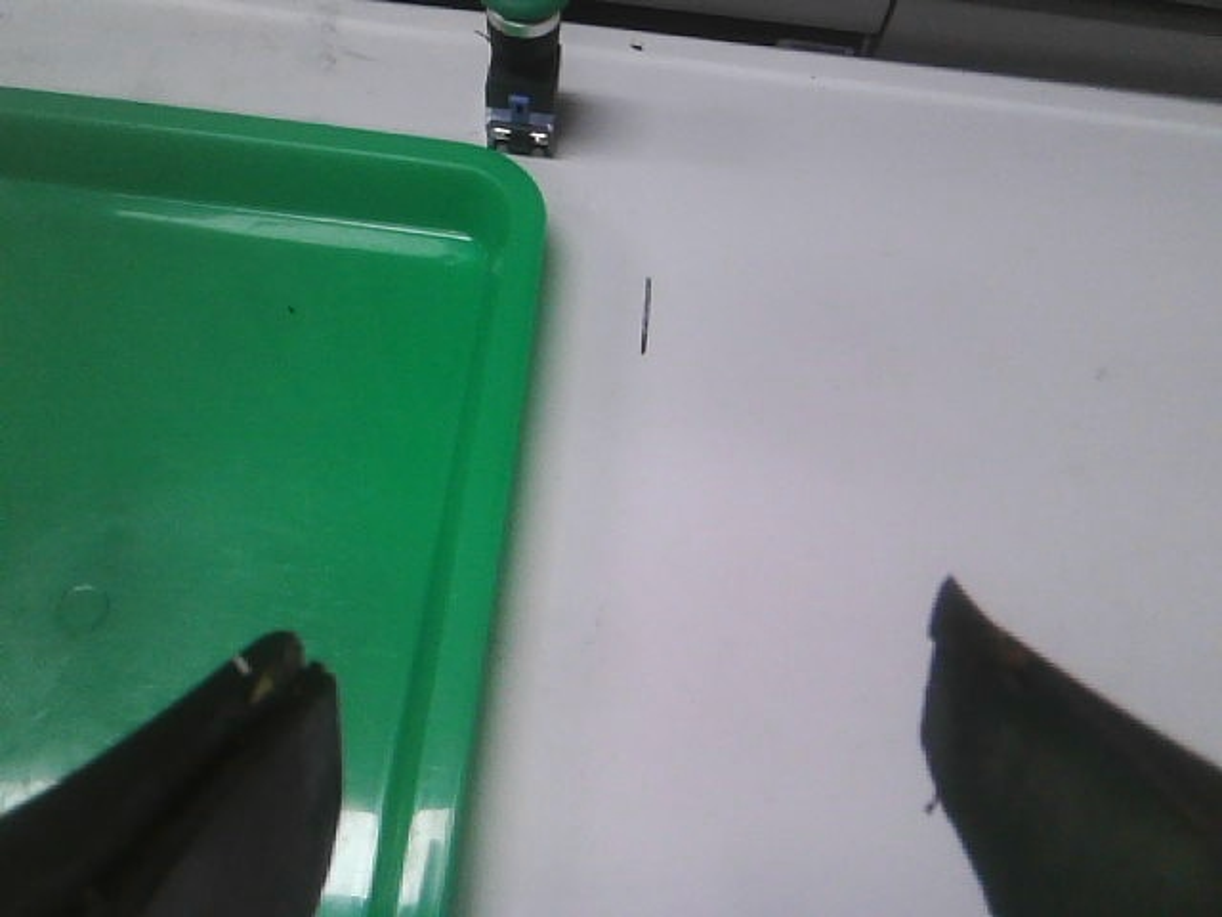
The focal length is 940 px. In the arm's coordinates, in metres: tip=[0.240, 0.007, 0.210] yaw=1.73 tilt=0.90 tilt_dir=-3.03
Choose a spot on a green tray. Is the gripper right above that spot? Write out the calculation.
Green tray: at (191, 383)
Spot straight below the gripper: (591, 874)
Offset right in the image: about -0.146 m
Offset up in the image: about 0.163 m
Image right, in the arm's axes = (cos(yaw), sin(yaw)) = (cos(1.73), sin(1.73)) = (-0.159, 0.987)
Image up, in the arm's axes = (-sin(yaw), cos(yaw)) = (-0.987, -0.159)
Move = offset right * image right + offset up * image up = -0.146 * (-0.159, 0.987) + 0.163 * (-0.987, -0.159) = (-0.138, -0.170) m
New position = tip + move = (0.240, 0.007) + (-0.138, -0.170) = (0.102, -0.163) m
Distance to move = sqrt((-0.138)^2 + (-0.170)^2) = 0.219 m
Lined up (within 0.02 m)? 0.219 >= 0.02, so no
